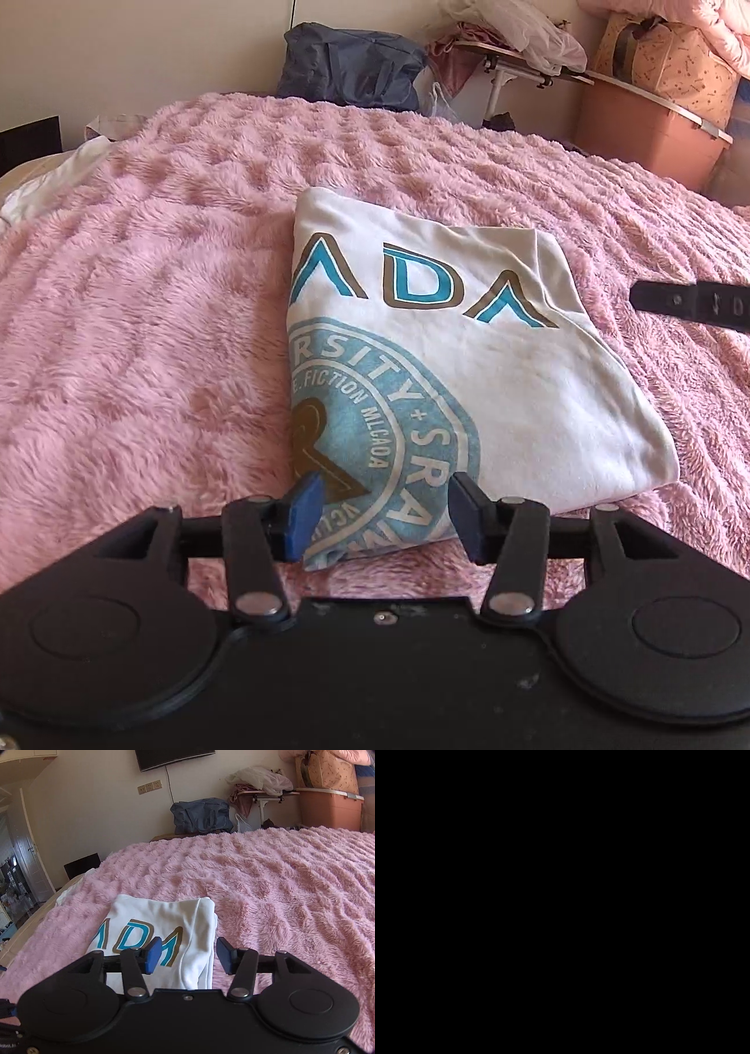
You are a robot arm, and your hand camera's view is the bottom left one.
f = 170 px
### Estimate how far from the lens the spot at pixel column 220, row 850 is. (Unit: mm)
approximately 638 mm

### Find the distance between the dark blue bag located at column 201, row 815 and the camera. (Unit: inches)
approximately 54.4 in

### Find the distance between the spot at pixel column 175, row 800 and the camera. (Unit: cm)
approximately 152.5 cm

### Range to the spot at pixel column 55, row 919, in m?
approximately 0.435 m

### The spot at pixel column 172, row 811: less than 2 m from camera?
yes

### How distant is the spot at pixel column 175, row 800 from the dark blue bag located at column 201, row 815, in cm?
approximately 37.6 cm

